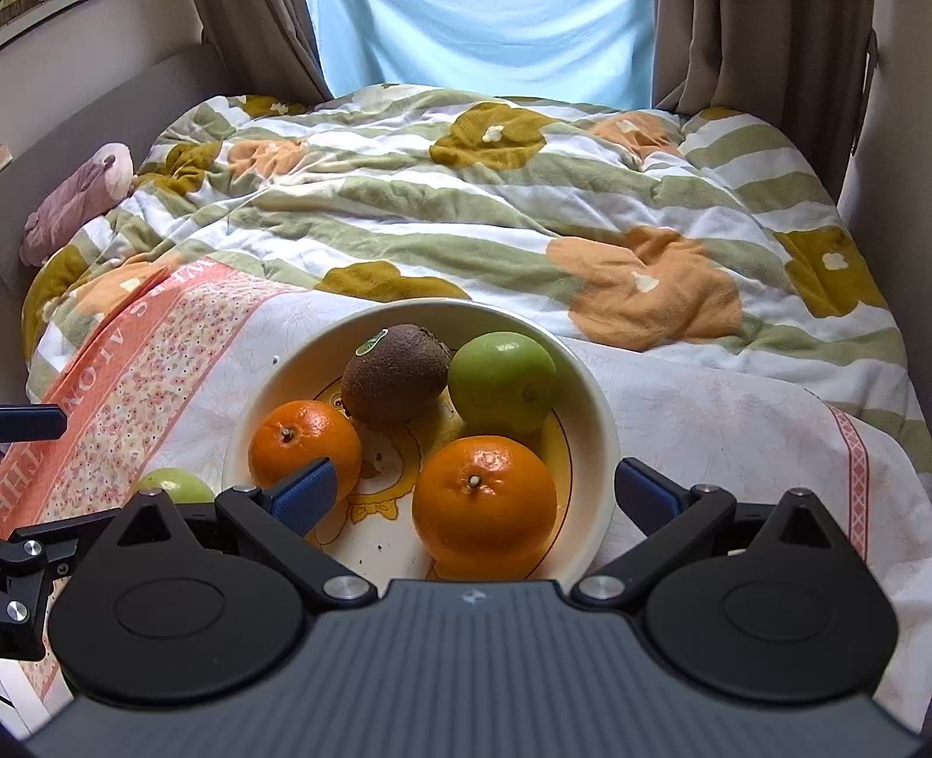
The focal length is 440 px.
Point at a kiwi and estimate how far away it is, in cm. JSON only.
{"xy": [396, 372], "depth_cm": 21.5}
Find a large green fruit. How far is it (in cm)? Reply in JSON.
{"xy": [502, 377], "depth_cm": 20.0}
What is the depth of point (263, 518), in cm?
7.5
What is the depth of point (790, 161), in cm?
63.6
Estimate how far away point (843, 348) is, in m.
0.416
